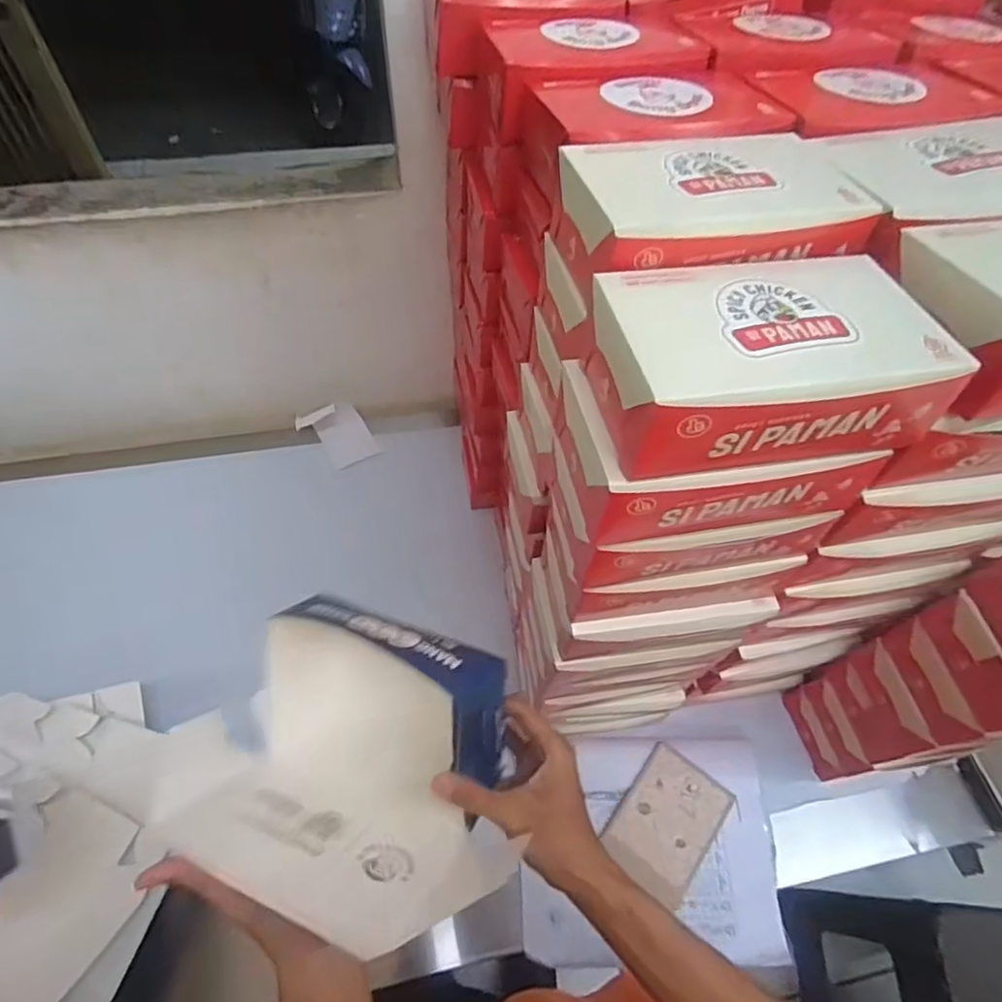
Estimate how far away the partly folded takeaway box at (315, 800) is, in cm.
44.0
